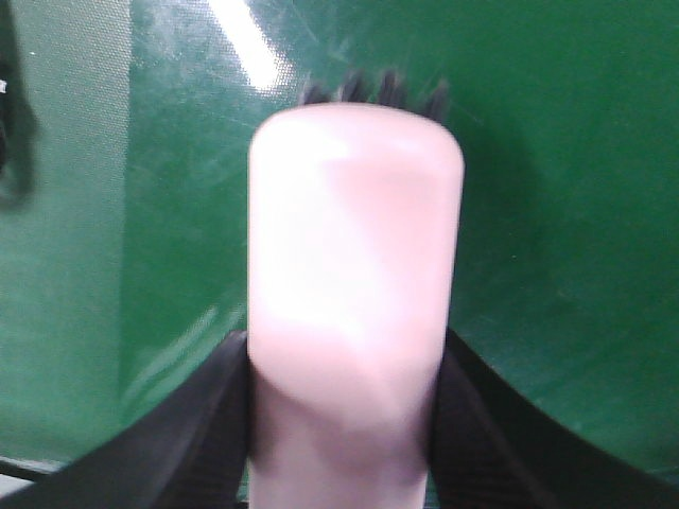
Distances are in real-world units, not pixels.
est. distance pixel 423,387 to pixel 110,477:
2 inches
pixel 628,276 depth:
8 inches
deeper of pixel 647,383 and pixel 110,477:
pixel 647,383
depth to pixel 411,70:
8 inches
